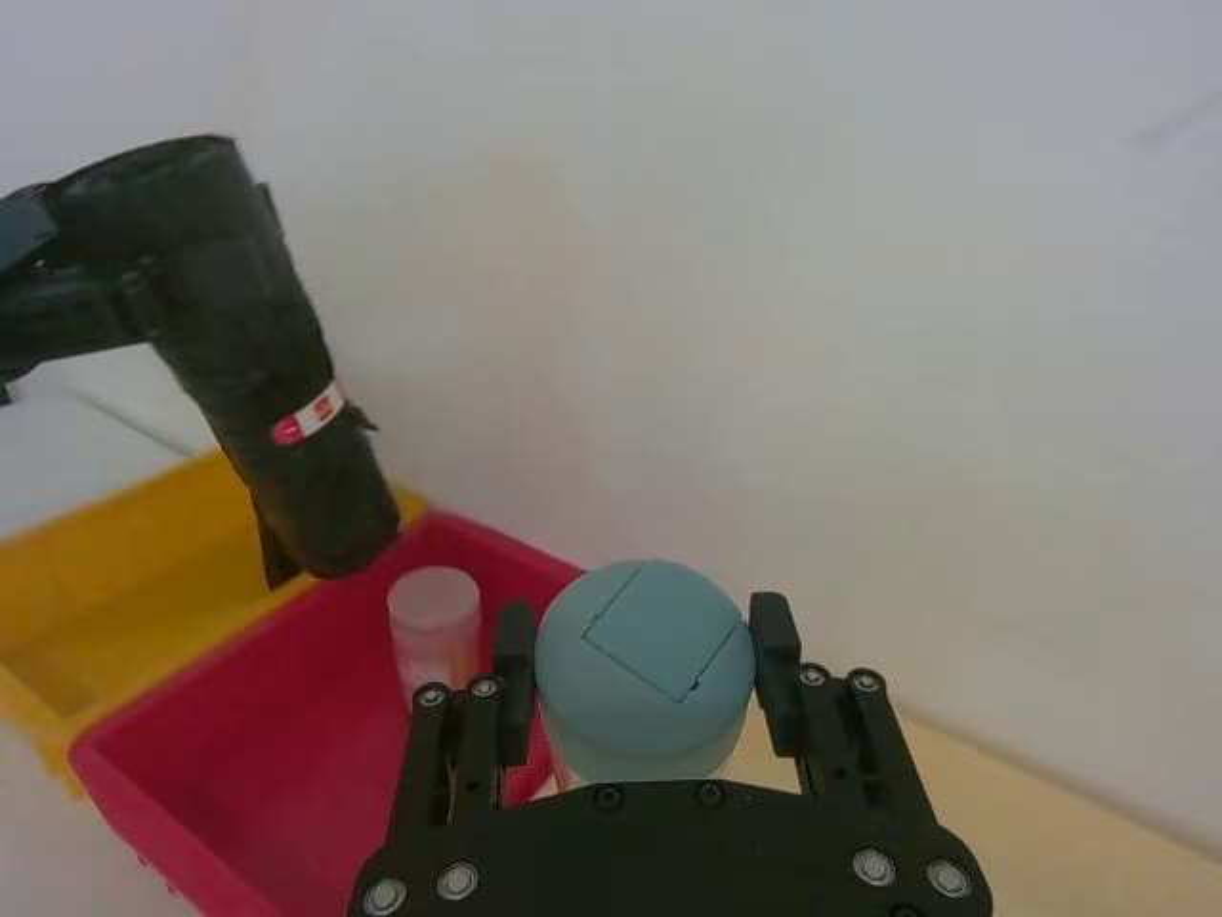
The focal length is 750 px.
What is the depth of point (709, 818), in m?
0.105
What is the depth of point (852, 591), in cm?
36.6
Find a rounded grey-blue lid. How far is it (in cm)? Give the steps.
Position in the image: (642, 671)
Opposite edges: (535, 674), (755, 667)
Apparent span = √((755 - 535)² + (674 - 667)²) = 220 px
True span ≈ 4.6 cm
Depth = focal length × true span / apparent span = 750 × 4.6 / 220 = 15.7 cm
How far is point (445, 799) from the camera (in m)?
0.126
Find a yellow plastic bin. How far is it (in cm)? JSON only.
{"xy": [105, 591], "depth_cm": 49.3}
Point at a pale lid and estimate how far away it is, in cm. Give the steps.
Position in the image: (430, 621)
Opposite edges: (388, 597), (478, 597)
Apparent span = 478 - 388 = 90 px
True span ≈ 4.8 cm
Depth = focal length × true span / apparent span = 750 × 4.8 / 90 = 40.0 cm
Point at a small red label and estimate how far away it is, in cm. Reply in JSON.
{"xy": [306, 417], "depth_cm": 25.0}
